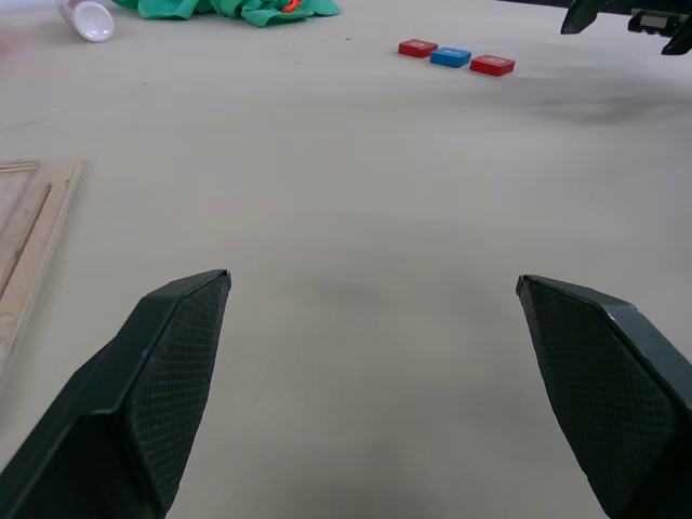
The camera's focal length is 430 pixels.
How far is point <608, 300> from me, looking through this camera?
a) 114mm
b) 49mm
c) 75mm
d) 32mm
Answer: c
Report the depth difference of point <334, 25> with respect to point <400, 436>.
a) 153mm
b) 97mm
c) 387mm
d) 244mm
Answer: c
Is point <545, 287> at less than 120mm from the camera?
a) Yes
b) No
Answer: a
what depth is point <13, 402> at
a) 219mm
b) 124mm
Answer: b
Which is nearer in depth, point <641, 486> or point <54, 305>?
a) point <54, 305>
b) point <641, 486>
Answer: b
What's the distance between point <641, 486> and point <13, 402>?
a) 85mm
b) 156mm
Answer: b
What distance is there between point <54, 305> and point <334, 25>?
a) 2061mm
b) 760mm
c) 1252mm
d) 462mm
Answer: d
